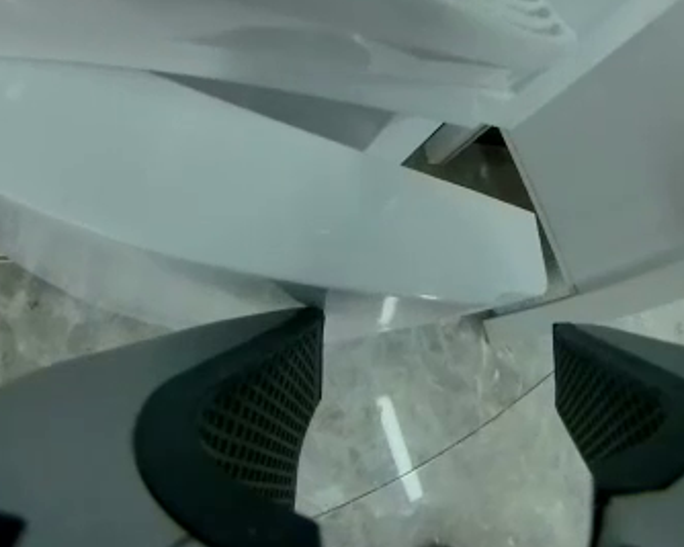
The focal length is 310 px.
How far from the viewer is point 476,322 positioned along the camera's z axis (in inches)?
22.70

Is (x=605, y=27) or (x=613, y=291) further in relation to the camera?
(x=613, y=291)

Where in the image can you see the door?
(201, 177)

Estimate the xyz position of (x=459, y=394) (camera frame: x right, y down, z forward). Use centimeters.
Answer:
(19.2, 22.2, 52.7)

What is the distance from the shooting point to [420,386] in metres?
0.510

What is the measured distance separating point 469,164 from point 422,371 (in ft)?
1.626

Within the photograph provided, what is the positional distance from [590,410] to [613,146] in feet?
1.440

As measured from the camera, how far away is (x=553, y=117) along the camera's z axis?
0.365 metres

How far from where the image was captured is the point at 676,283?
250mm

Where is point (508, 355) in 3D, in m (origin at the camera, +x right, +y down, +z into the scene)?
(0.324, 0.185, 0.582)

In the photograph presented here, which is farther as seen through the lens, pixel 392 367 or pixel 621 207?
pixel 392 367

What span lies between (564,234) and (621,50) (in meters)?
0.308

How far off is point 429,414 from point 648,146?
1.744 ft

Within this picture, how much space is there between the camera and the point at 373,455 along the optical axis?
18.14 inches

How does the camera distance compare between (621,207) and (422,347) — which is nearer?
(621,207)

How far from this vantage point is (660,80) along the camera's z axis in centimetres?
20.0

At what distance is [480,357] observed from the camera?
1.834ft

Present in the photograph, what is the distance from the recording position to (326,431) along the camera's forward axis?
451 millimetres
